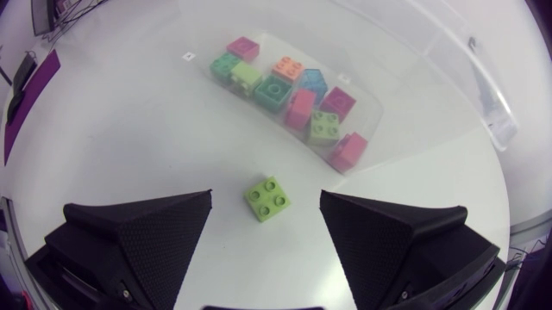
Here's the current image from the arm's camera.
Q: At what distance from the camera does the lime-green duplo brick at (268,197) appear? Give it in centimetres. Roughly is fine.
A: It's roughly 17 cm from the lens.
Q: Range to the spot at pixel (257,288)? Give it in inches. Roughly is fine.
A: 6 in or so.
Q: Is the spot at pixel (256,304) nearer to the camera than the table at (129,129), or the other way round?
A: The spot at pixel (256,304) is in front.
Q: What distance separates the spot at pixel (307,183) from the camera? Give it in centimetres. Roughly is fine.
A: It's 20 cm away.
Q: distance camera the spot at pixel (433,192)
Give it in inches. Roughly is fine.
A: Around 8 in.
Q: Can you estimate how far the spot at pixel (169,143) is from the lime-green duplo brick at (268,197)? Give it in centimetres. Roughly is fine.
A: Straight line: 12 cm.
